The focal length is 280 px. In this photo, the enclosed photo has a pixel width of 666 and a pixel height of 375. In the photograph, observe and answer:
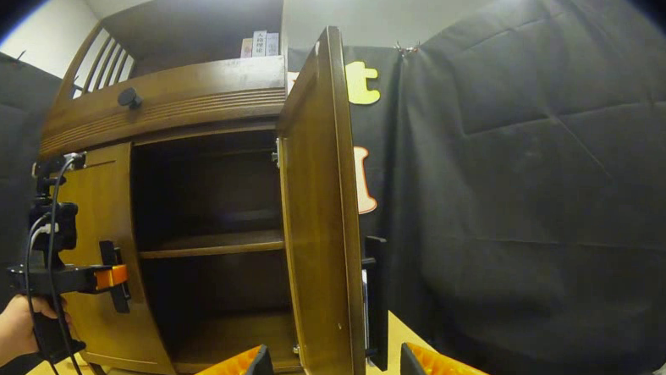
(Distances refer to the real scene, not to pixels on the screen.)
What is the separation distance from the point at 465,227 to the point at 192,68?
86.6 centimetres

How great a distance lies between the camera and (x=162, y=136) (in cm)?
40.0

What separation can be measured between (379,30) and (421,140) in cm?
91.2

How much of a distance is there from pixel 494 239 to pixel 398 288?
553 mm

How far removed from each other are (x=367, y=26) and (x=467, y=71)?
0.852m

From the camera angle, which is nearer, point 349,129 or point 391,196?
point 349,129

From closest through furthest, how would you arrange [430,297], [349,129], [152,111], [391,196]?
1. [349,129]
2. [152,111]
3. [430,297]
4. [391,196]

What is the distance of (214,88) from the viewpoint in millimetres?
426

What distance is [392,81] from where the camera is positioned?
1.279 metres

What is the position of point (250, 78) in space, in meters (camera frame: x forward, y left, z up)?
(0.443, 0.147, 0.230)

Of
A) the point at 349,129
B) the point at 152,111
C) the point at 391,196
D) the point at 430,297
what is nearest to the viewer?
the point at 349,129

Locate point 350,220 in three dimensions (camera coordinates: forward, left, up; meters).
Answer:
(0.165, -0.011, -0.023)

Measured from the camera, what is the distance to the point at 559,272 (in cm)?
46.5

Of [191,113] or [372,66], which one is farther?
[372,66]

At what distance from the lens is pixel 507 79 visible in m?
0.658

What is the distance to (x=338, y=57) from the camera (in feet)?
0.580

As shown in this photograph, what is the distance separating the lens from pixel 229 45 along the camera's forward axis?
29.76 inches

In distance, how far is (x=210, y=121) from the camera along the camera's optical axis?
0.415m

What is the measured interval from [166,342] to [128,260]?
204 millimetres

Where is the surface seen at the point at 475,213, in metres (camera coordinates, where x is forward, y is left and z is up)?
(0.755, -0.438, -0.078)

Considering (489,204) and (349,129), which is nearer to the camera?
(349,129)

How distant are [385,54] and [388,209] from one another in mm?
957

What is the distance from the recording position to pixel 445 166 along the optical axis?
89.7cm
